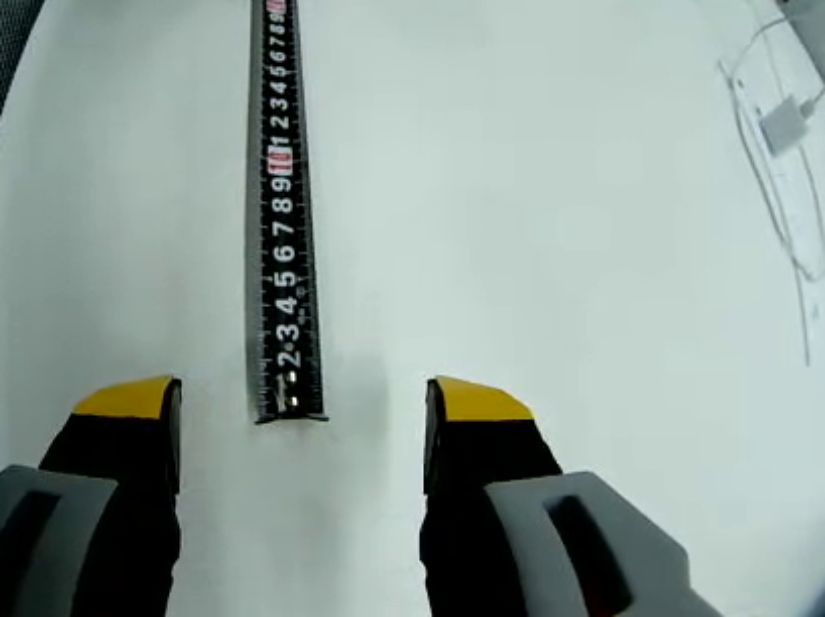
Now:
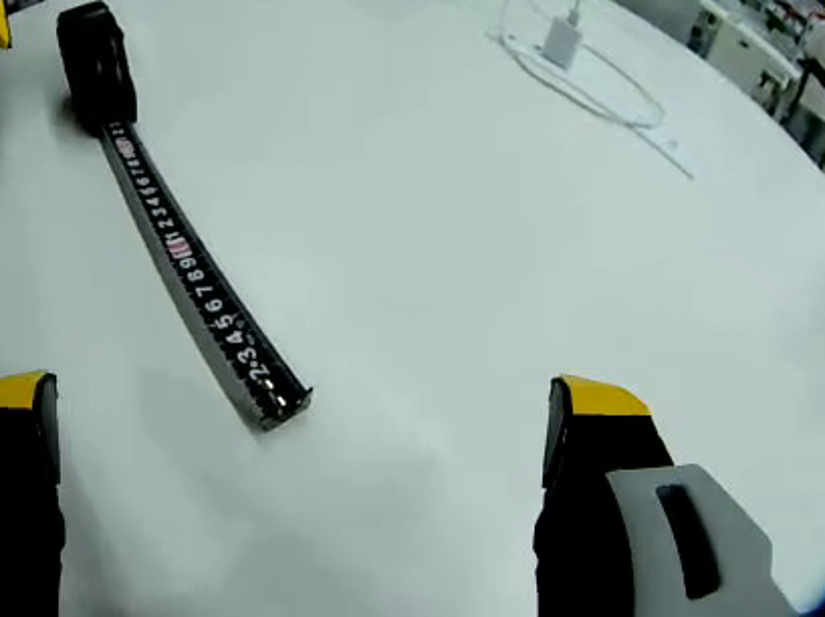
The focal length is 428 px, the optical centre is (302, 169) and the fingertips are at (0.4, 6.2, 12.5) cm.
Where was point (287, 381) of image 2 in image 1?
[311, 386]
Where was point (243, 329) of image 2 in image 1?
[299, 299]
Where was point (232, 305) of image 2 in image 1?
[304, 264]
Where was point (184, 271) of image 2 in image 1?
[272, 194]
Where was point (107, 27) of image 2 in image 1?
out of view
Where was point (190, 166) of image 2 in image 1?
[336, 50]
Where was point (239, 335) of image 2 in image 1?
[291, 304]
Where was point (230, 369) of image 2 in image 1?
[260, 341]
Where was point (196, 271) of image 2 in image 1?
[286, 199]
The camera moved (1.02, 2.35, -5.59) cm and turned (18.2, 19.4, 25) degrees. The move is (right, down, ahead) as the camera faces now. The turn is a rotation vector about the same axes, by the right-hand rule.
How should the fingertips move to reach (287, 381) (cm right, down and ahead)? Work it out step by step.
Match in image 1: (311, 386)
Lens distortion: noticeable, but triangulation still works here
Without the rotation = (311, 386) rotated by (-18.2, -19.4, -25) degrees = (303, 600)
Shift in y = 600 - 381 = 219 px
Pixels from centre = 600 - 169 = 431 px
Depth = (focal length * move down - pixels from centre * move ahead) / shift = (428 * 2.35 - 431 * (-5.59)) / 219 = (1005.8 - (-2409.29)) / 219 = 3415.09 / 219 = 15.6 cm
Right of the camera ≈ -0.6 cm
Down from the camera ≈ 8.4 cm
Offset = (right, down, depth) - fingertips = (-0.6, 8.4, 15.6) - (0.4, 6.2, 12.5) = (-1.0, 2.2, 3.1) cm
Would closing now pinch that exact spot? no
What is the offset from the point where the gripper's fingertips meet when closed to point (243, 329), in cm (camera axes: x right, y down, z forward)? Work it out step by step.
Match in image 1: (299, 299)
Lens distortion: small
Without the rotation = (299, 299) rotated by (-18.2, -19.4, -25) degrees = (242, 497)
Shift in y = 497 - 329 = 168 px
Pixels from centre = 497 - 169 = 328 px
Depth = (focal length * move down - pixels from centre * move ahead) / shift = (428 * 2.35 - 328 * (-5.59)) / 168 = (1005.8 - (-1833.52)) / 168 = 2839.32 / 168 = 16.9 cm
Right of the camera ≈ -2.5 cm
Down from the camera ≈ 6.7 cm
Offset = (right, down, depth) - fingertips = (-2.5, 6.7, 16.9) - (0.4, 6.2, 12.5) = (-2.9, 0.5, 4.4) cm
Would closing now pinch that exact spot? no
